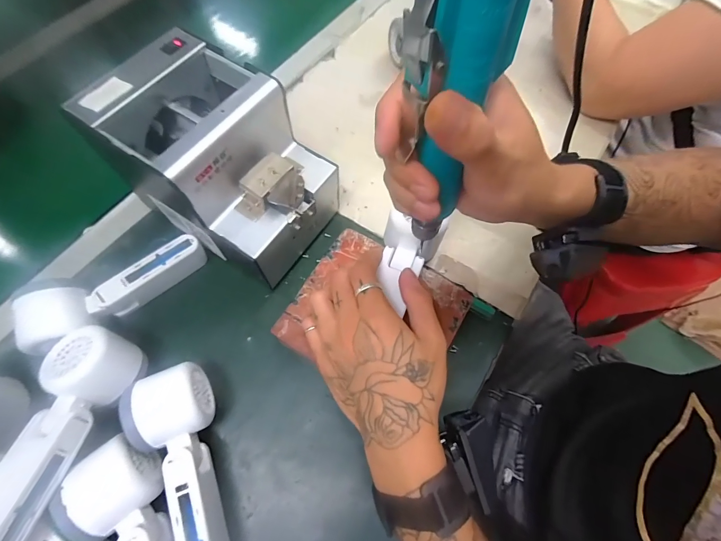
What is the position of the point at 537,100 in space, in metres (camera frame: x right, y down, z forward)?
(0.246, -0.236, 0.477)

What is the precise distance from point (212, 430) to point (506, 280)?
0.327 metres

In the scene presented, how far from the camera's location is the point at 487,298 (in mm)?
366

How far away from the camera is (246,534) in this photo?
0.927ft

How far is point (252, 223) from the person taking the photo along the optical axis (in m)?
0.305

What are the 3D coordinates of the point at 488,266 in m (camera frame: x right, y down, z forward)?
(0.141, -0.004, 0.378)

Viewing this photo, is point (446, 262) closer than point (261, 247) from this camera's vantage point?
No

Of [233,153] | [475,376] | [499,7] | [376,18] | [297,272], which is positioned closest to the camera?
[499,7]

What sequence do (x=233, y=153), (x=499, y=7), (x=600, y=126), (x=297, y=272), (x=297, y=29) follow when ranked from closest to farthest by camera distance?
(x=499, y=7)
(x=233, y=153)
(x=297, y=272)
(x=600, y=126)
(x=297, y=29)

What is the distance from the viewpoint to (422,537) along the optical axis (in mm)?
228

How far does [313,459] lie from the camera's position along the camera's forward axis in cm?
30.2

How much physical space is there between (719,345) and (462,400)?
3.774ft

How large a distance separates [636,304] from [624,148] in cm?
34.5

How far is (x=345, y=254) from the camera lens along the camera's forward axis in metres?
0.339

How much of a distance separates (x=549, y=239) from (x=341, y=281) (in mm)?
172

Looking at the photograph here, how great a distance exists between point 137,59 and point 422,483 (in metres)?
0.398

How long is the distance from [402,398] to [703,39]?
1.555ft

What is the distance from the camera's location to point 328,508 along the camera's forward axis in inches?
11.49

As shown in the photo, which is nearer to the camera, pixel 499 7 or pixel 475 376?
pixel 499 7

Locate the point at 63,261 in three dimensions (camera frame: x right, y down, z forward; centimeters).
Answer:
(-31.6, -0.9, 36.5)

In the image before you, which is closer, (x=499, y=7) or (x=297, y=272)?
(x=499, y=7)

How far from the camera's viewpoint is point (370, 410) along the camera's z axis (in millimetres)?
249

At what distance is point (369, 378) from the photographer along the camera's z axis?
0.245 m
